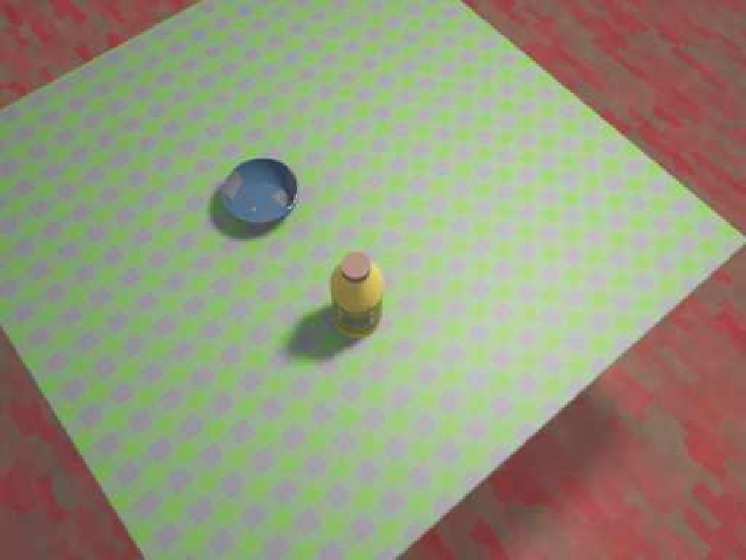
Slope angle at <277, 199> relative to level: 1°
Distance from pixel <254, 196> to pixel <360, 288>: 25.8 centimeters
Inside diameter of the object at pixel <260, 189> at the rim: 9.3 centimeters
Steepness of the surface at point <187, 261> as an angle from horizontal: 0°
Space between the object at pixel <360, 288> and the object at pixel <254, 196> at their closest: 12.2 centimeters
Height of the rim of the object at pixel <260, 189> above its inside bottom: 3.3 centimeters
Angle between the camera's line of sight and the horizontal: 65°
